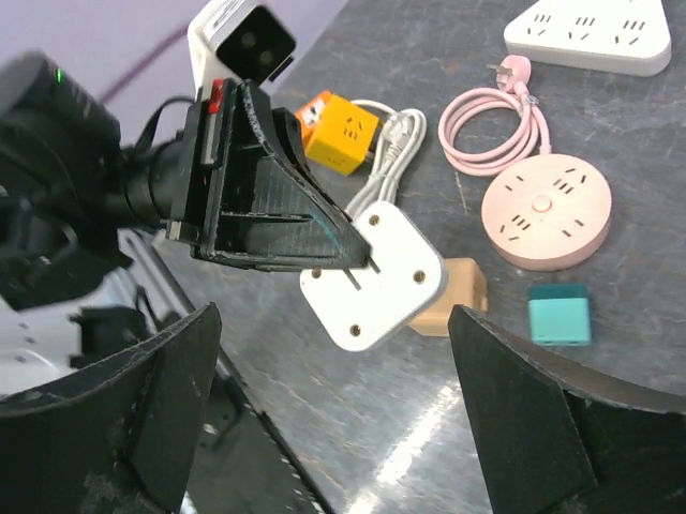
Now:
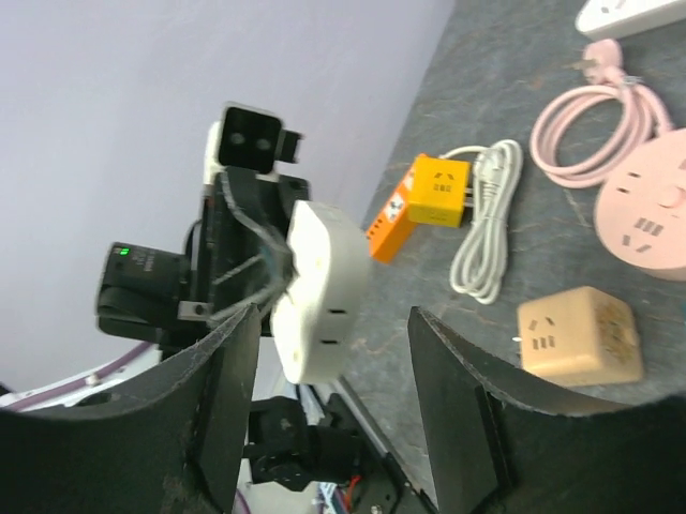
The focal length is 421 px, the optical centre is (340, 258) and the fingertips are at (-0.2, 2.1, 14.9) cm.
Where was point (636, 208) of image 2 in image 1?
[515, 205]
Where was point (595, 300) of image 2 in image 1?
[474, 271]
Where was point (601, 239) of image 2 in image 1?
[482, 222]
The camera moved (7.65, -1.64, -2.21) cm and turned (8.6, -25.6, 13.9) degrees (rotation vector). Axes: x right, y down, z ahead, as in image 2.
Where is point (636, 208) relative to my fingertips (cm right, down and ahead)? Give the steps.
Same point in image 1: (515, 205)
Lens distortion: small
With the camera's turn undone = (515, 205) rotated by (-8.6, 25.6, -13.9) degrees = (781, 179)
Parallax in x = 781 − 636 = 145 px
Pixels from centre = 781 − 340 = 441 px
Depth = (focal length × move right − pixels from centre × move ahead) ÷ parallax = (421 × 7.65 − 441 × (-2.21)) ÷ 145 = (3220.65 − (-974.61)) ÷ 145 = 4195.26 ÷ 145 = 28.9 cm
Right of the camera ≈ 20.5 cm
Down from the camera ≈ -3.5 cm
Offset = (right, down, depth) − fingertips = (20.5, -3.5, 28.9) − (-0.2, 2.1, 14.9) = (20.7, -5.6, 14.0) cm
Between the fingers? no
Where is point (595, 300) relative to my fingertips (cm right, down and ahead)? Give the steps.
Same point in image 1: (474, 271)
Lens distortion: small
With the camera's turn undone = (474, 271) rotated by (-8.6, 25.6, -13.9) degrees = (746, 278)
Parallax in x = 746 − 595 = 151 px
Pixels from centre = 746 − 340 = 406 px
Depth = (focal length × move right − pixels from centre × move ahead) ÷ parallax = (421 × 7.65 − 406 × (-2.21)) ÷ 151 = (3220.65 − (-897.26)) ÷ 151 = 4117.91 ÷ 151 = 27.3 cm
Right of the camera ≈ 16.7 cm
Down from the camera ≈ 2.8 cm
Offset = (right, down, depth) − fingertips = (16.7, 2.8, 27.3) − (-0.2, 2.1, 14.9) = (16.9, 0.7, 12.4) cm
Between the fingers? no
